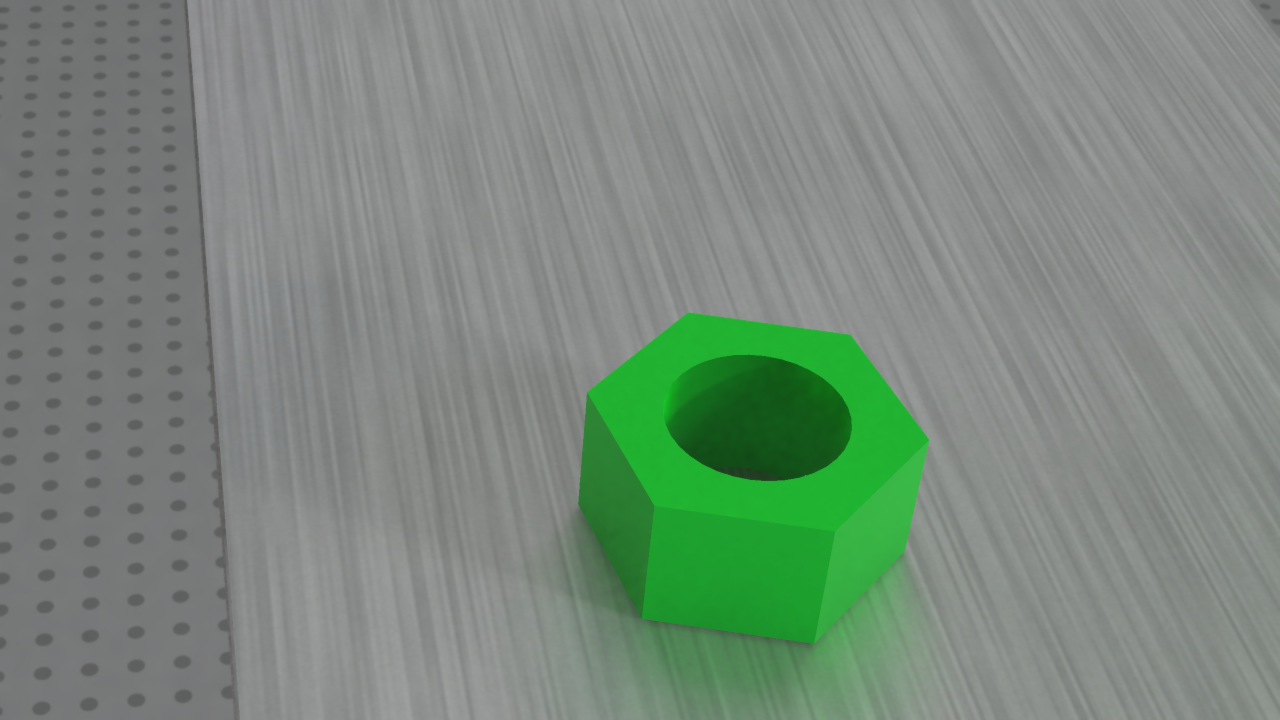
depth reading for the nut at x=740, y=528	262 millimetres
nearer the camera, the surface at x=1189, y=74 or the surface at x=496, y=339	The surface at x=496, y=339
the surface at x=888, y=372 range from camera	316 millimetres
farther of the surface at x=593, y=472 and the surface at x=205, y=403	The surface at x=205, y=403
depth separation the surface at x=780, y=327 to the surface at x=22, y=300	2038 millimetres
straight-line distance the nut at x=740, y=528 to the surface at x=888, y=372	62 millimetres
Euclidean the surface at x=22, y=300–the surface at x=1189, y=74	2087 millimetres
